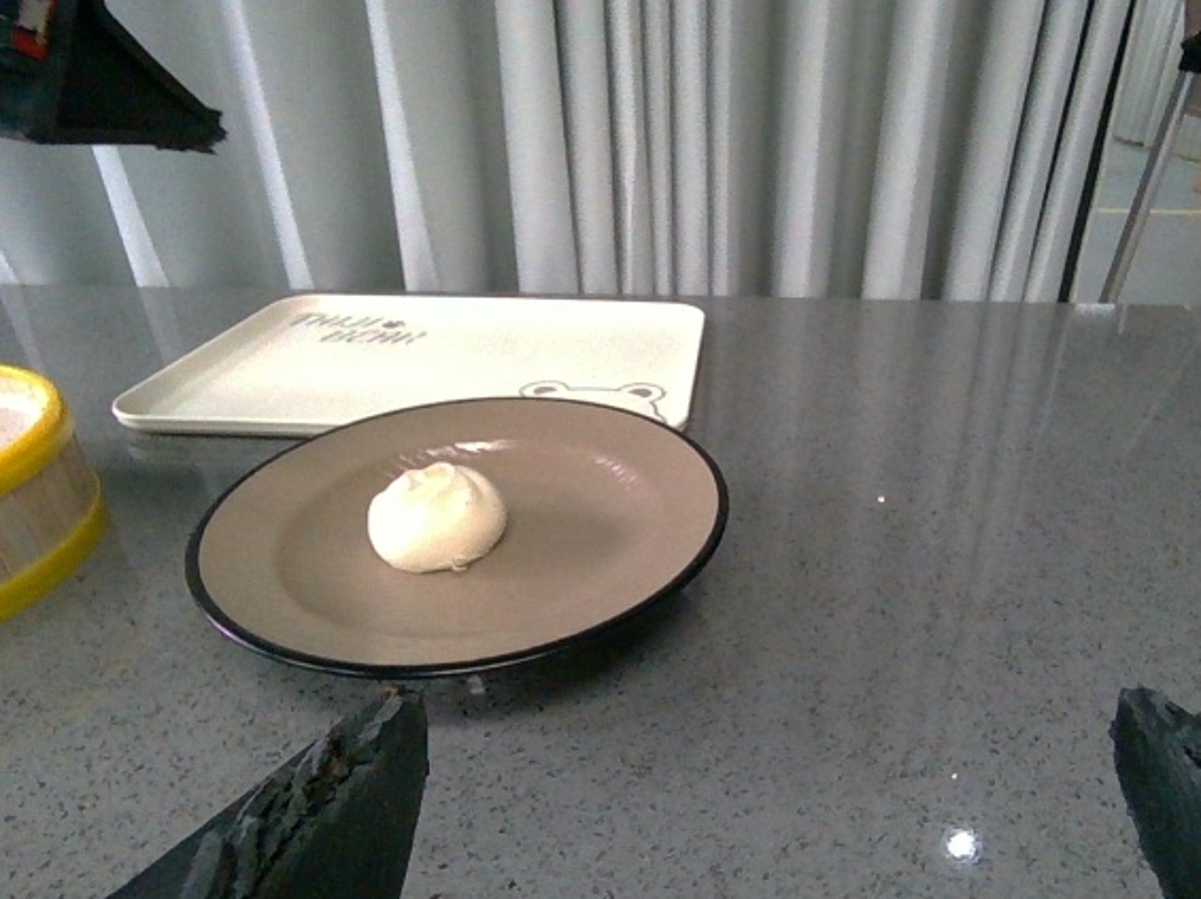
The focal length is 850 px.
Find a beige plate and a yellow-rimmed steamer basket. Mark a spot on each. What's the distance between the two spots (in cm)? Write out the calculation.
Beige plate: pixel (617, 500), depth ≈ 40.9 cm
Yellow-rimmed steamer basket: pixel (54, 515), depth ≈ 39.5 cm
Difference across the image ≈ 26.5 cm
Depth difference = 40.9 - 39.5 = 1.4 cm
Distance = √(difference across the image² + depth difference²) = √(26.5² + 1.4²) = 26.5 cm
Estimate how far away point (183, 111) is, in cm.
34.1
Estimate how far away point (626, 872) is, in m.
0.260
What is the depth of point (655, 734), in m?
0.312
